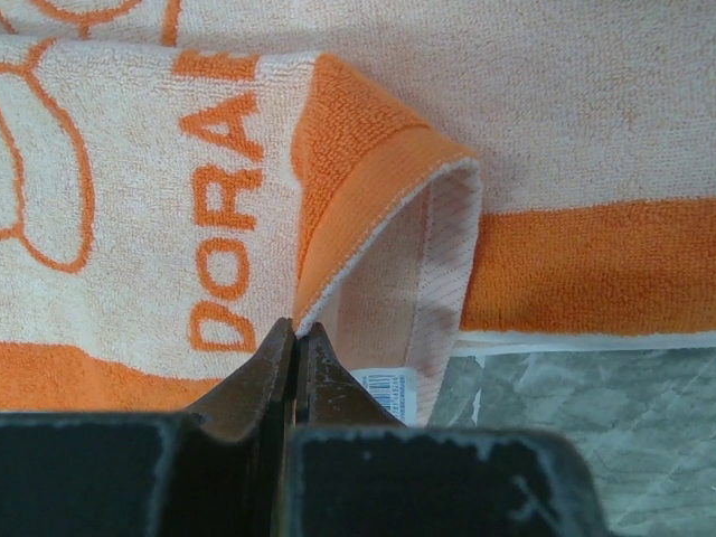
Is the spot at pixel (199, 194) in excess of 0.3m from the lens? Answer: No.
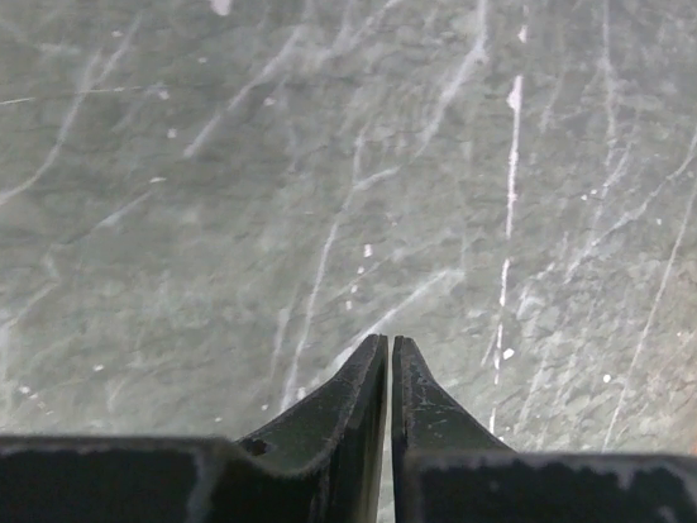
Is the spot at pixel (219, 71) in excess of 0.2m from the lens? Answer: Yes.
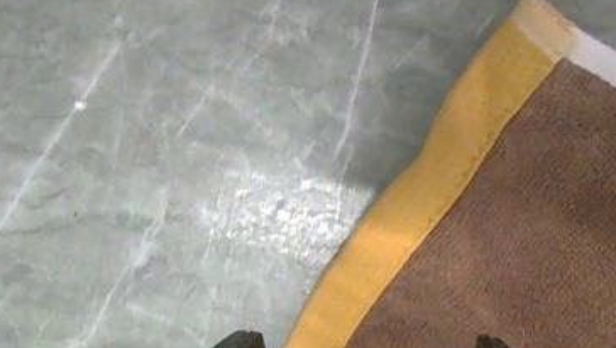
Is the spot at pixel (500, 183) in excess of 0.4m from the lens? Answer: No.
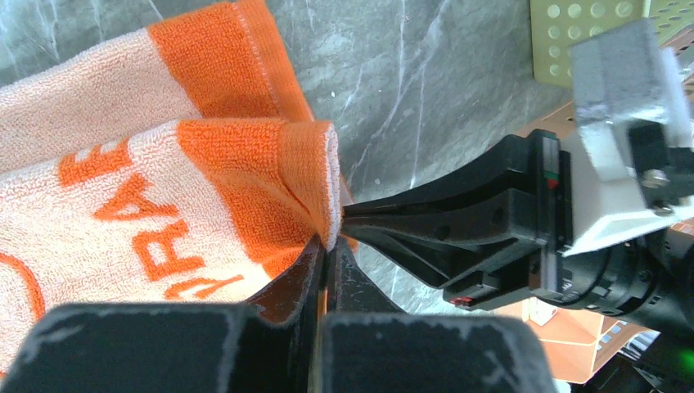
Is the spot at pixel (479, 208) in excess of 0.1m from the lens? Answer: Yes.
